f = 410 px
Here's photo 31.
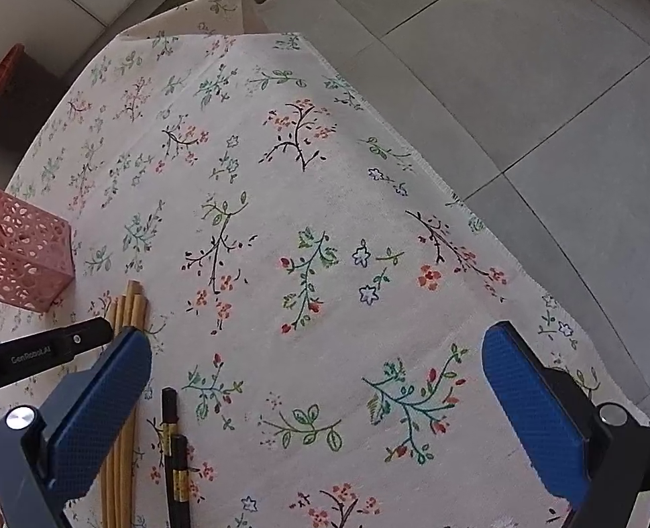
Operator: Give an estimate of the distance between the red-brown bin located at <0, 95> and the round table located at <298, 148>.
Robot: 89.5cm
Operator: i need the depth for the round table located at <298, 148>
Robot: 23.1cm
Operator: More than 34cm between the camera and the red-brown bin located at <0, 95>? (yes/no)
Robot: yes
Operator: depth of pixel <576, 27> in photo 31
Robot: 42.0cm
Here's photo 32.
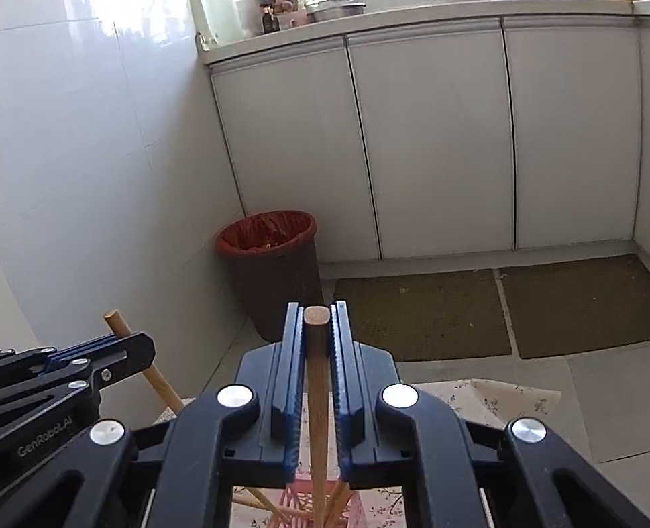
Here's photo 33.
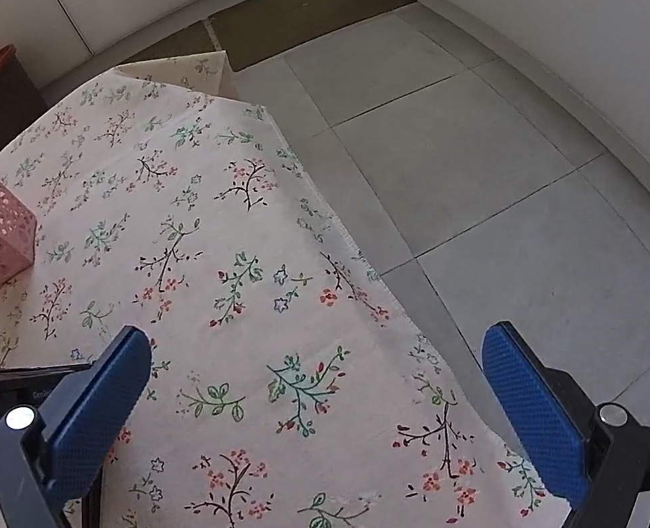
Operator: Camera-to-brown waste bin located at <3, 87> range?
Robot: 70.8cm
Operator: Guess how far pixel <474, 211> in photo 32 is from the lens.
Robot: 110.3cm
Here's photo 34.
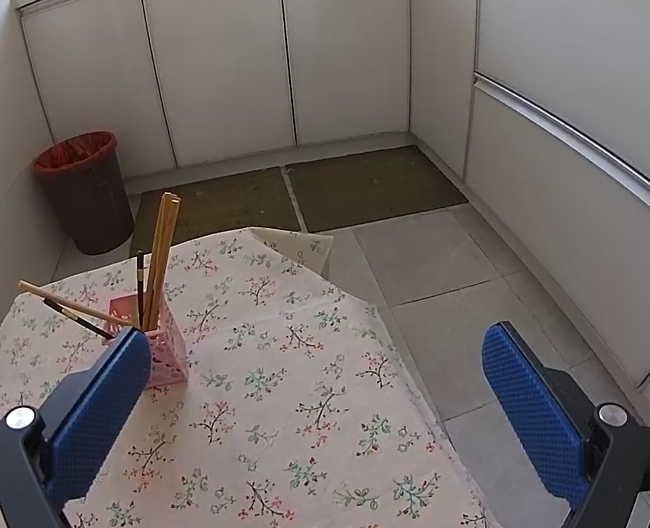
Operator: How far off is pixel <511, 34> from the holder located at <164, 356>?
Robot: 86.4cm
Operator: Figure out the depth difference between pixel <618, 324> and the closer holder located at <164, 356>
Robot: 16.8cm
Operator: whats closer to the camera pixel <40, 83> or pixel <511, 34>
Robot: pixel <511, 34>
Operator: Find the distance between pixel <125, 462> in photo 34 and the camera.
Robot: 39.4cm
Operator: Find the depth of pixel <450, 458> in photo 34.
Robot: 39.3cm
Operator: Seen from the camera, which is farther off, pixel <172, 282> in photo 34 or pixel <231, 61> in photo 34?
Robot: pixel <231, 61> in photo 34
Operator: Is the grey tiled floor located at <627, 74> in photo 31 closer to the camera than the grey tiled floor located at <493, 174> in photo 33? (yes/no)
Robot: yes
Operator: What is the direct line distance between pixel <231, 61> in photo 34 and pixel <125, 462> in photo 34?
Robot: 108.8cm
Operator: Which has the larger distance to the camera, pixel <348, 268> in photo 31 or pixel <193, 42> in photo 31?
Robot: pixel <193, 42> in photo 31
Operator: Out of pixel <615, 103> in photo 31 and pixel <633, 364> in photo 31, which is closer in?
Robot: pixel <633, 364> in photo 31
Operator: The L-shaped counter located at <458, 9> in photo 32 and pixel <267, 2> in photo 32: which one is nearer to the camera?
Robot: the L-shaped counter located at <458, 9> in photo 32
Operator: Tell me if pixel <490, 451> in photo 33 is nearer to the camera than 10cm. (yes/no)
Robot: no
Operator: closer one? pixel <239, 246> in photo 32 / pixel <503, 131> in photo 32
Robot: pixel <503, 131> in photo 32
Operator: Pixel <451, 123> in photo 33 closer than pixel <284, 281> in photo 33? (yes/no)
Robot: no
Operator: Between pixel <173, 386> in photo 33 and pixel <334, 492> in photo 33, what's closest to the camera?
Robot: pixel <334, 492> in photo 33
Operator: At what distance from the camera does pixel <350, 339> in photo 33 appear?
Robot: 22.9cm
